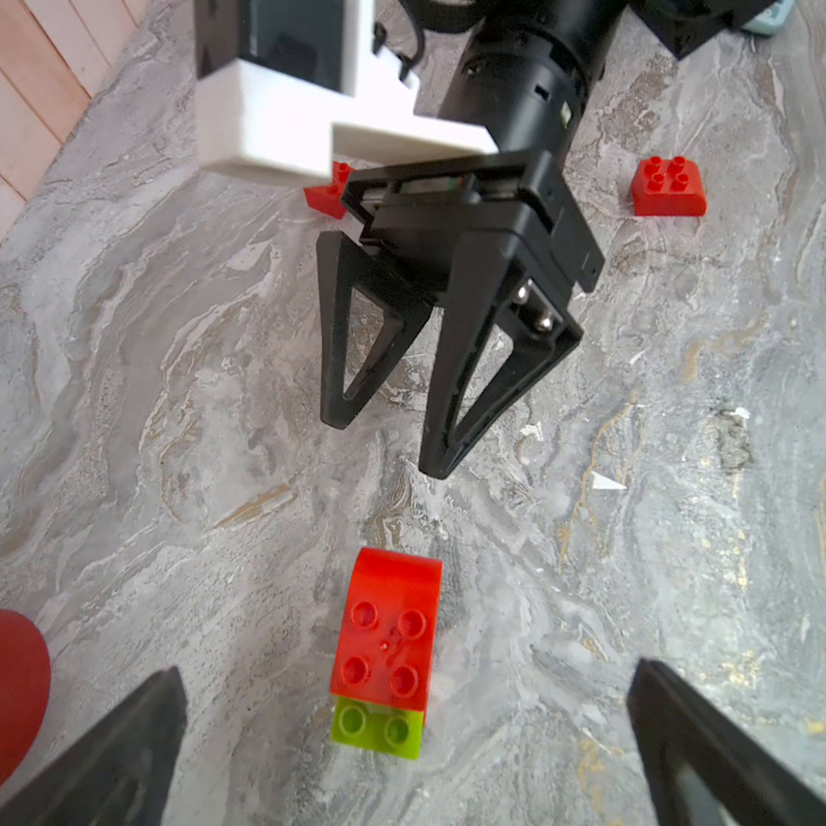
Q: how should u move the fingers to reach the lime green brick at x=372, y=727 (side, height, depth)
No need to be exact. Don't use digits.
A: left one centimetre, down seven centimetres, forward three centimetres
